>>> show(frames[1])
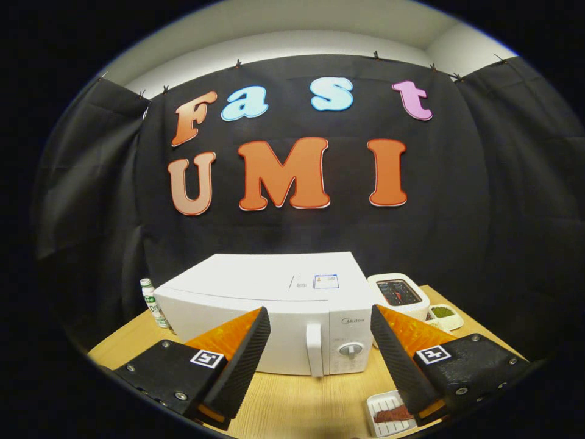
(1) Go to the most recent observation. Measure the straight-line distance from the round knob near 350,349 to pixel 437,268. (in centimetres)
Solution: Roughly 66.3 cm
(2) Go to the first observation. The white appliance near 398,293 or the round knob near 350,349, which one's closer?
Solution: The round knob
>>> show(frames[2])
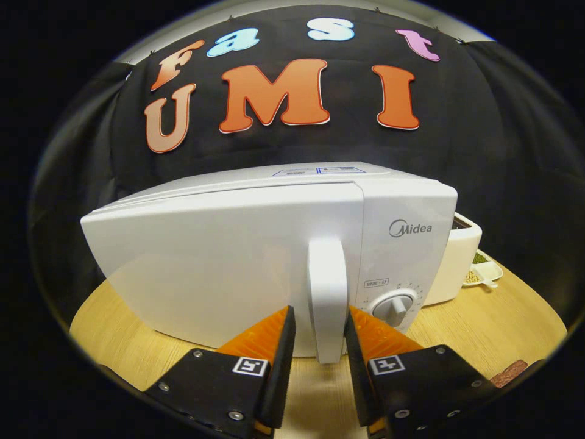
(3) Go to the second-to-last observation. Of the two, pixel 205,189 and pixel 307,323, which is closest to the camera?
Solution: Pixel 307,323
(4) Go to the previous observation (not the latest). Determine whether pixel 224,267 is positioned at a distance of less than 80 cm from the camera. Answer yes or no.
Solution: Yes
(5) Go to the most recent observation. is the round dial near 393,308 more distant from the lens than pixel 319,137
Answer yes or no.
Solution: No
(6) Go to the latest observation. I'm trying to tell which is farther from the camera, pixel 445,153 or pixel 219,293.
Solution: Pixel 445,153
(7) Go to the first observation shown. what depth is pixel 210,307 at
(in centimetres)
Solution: Roughly 25.8 cm
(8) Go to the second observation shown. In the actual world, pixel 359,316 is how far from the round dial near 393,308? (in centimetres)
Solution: Roughly 3.6 cm
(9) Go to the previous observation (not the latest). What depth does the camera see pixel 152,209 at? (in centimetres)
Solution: Roughly 84.1 cm
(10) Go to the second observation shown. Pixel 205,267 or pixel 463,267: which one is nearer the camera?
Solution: Pixel 205,267
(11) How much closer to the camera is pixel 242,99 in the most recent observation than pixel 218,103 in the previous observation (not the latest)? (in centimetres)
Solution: 24.1 cm
